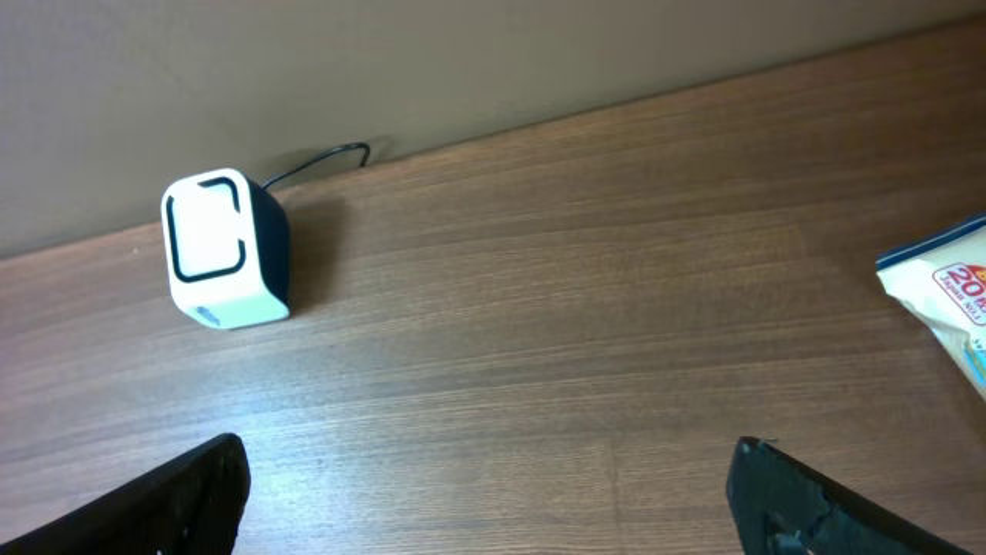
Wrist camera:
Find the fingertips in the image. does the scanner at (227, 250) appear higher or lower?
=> Higher.
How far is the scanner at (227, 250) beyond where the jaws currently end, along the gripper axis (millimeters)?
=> Roughly 316 millimeters.
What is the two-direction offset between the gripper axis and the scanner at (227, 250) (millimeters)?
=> 222 millimeters to the left, 83 millimeters down.
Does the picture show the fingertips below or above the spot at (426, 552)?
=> Above.
